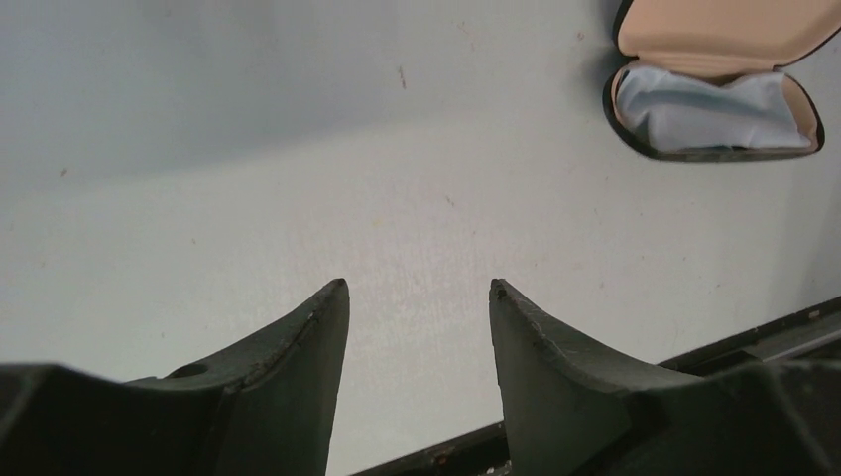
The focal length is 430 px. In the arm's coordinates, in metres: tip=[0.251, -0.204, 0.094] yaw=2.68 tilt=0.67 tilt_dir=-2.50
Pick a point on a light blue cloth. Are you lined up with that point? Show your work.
Light blue cloth: at (681, 113)
Going straight down, the gripper lands at: (365, 228)
Error right in the image: about 0.177 m
Error up in the image: about 0.058 m
Image right, in the arm's axes = (cos(yaw), sin(yaw)) = (cos(2.68), sin(2.68)) = (-0.895, 0.445)
Image up, in the arm's axes = (-sin(yaw), cos(yaw)) = (-0.445, -0.895)
Move = error right * image right + error up * image up = 0.177 * (-0.895, 0.445) + 0.058 * (-0.445, -0.895) = (-0.184, 0.027) m
Target = tip + move = (0.251, -0.204) + (-0.184, 0.027) = (0.067, -0.177) m
Length of the move = sqrt((-0.184)^2 + 0.027^2) = 0.186 m
Lined up (within 0.02 m)? 0.186 >= 0.02, so no
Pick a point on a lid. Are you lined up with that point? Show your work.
Lid: at (752, 34)
Going straight down, the gripper lands at: (365, 228)
Error right in the image: about 0.249 m
Error up in the image: about 0.105 m
Image right, in the arm's axes = (cos(yaw), sin(yaw)) = (cos(2.68), sin(2.68)) = (-0.895, 0.445)
Image up, in the arm's axes = (-sin(yaw), cos(yaw)) = (-0.445, -0.895)
Move = error right * image right + error up * image up = 0.249 * (-0.895, 0.445) + 0.105 * (-0.445, -0.895) = (-0.270, 0.017) m
Target = tip + move = (0.251, -0.204) + (-0.270, 0.017) = (-0.019, -0.187) m
Length of the move = sqrt((-0.270)^2 + 0.017^2) = 0.271 m
Lined up (within 0.02 m)? 0.271 >= 0.02, so no
